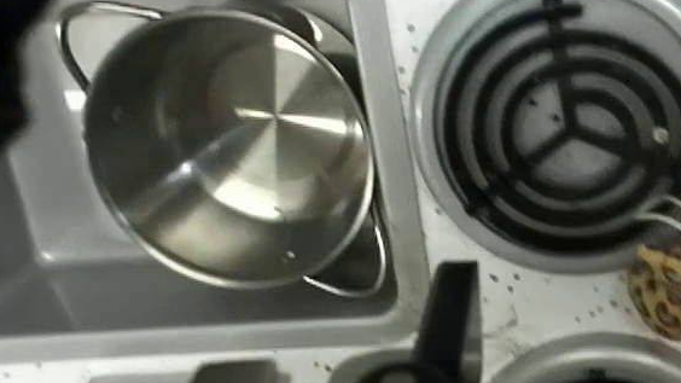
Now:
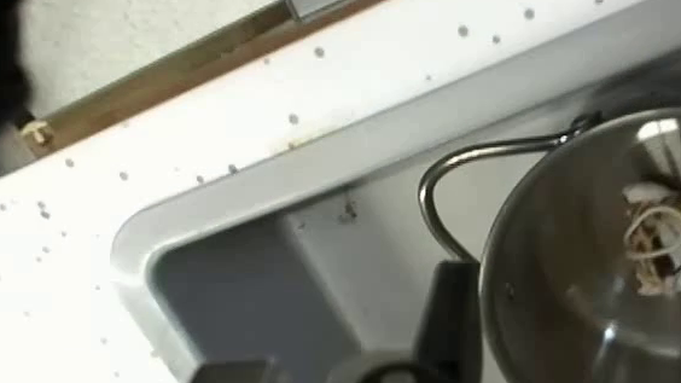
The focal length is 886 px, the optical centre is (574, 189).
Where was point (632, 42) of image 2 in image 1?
out of view
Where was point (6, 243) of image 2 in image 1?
out of view
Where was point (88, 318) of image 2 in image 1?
out of view
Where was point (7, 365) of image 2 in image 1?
out of view
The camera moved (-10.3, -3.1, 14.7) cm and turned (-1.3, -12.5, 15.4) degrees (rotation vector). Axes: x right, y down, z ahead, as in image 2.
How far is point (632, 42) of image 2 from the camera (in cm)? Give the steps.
Same point in image 1: out of view, so can't triangulate
Estimated depth ~ 23.8 cm
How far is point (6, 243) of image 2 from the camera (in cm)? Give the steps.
Same point in image 1: out of view, so can't triangulate
Estimated depth ~ 30.2 cm
